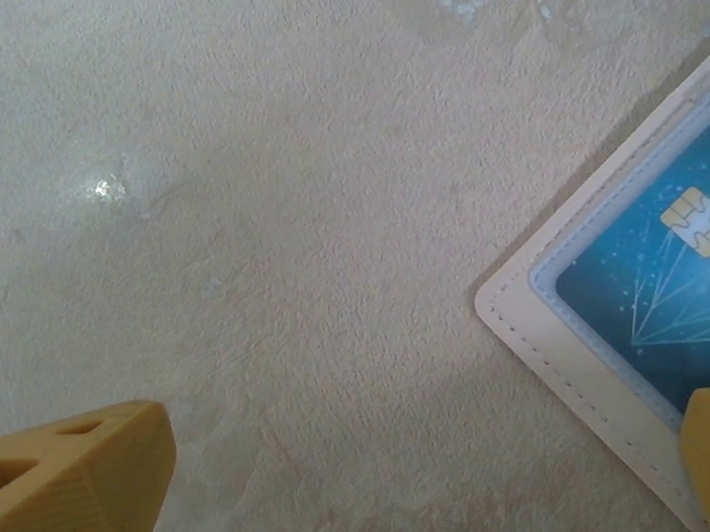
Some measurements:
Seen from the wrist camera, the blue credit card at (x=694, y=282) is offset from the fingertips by 5 cm to the right.
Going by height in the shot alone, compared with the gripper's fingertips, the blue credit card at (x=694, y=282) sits higher.
